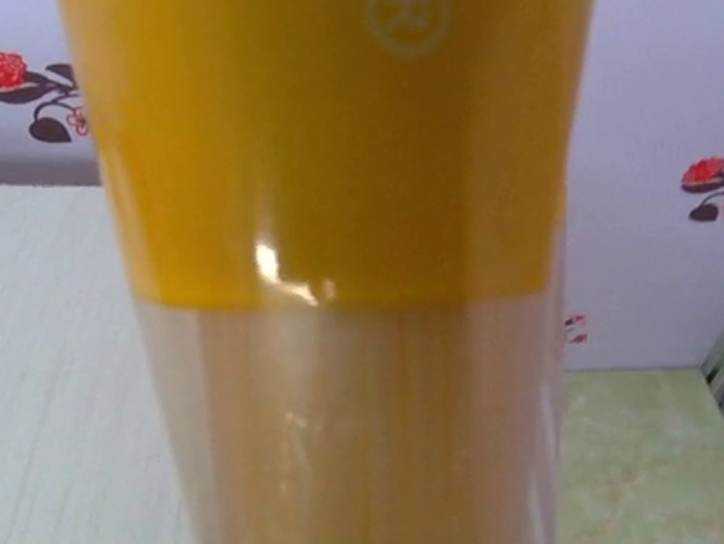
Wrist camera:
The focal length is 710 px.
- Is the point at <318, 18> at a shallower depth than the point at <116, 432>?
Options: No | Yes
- Yes
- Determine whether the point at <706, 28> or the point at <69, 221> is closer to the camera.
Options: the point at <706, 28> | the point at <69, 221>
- the point at <69, 221>
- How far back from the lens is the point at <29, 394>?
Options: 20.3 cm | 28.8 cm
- 20.3 cm
